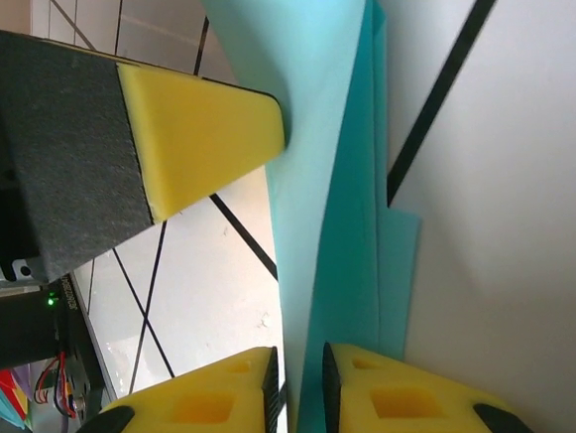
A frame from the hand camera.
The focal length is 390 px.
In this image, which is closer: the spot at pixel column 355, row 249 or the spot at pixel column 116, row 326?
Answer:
It looks like the spot at pixel column 355, row 249 is nearer.
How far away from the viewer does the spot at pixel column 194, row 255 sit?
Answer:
Maybe 6.4 inches.
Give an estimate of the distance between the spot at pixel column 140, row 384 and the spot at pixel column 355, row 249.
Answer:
Best guess: 7.9 inches.
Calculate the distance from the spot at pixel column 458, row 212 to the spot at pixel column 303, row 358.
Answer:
Somewhere around 2.0 inches.
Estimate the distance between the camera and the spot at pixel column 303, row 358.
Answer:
Around 3.8 inches.
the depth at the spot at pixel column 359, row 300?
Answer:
The depth is 3.5 inches.
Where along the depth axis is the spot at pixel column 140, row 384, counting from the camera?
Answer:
9.2 inches from the camera.
